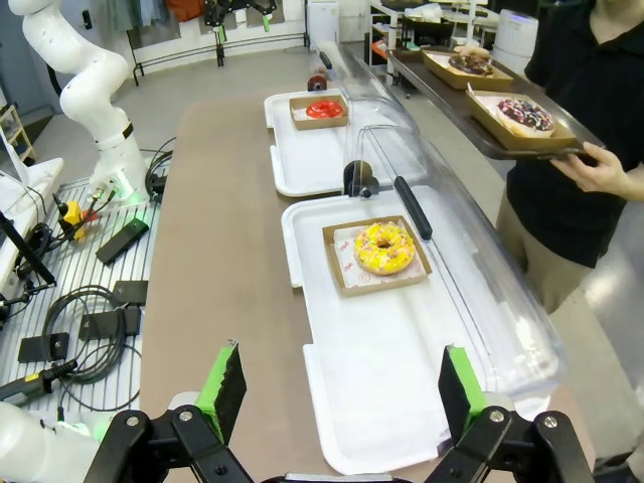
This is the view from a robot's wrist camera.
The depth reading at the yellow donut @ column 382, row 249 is 559 mm.
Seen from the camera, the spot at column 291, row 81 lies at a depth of 3067 mm.
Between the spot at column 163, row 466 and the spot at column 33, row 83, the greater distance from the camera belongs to the spot at column 33, row 83.
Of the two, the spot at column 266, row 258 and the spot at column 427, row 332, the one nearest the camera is the spot at column 427, row 332.
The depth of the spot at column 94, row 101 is 701 mm.
